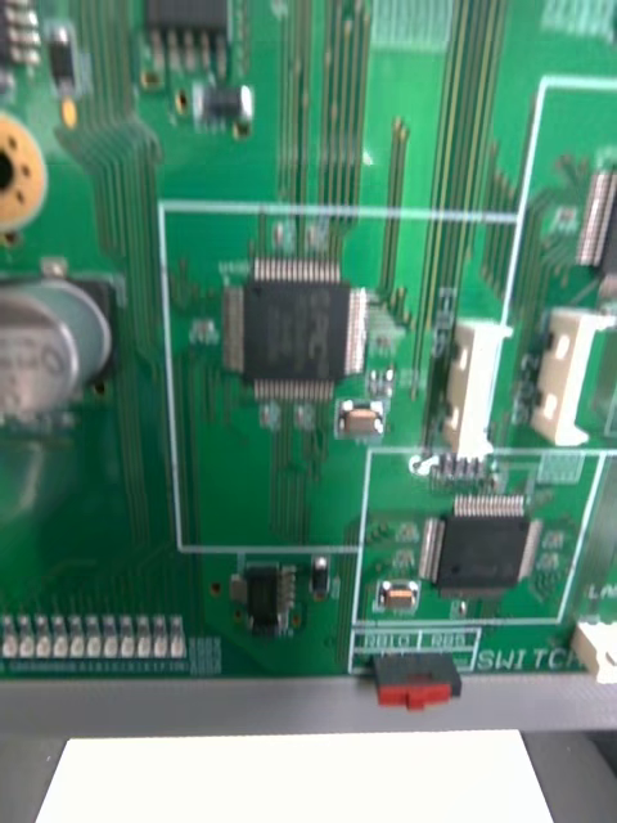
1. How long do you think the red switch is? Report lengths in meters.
0.010 m
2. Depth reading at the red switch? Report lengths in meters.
0.060 m
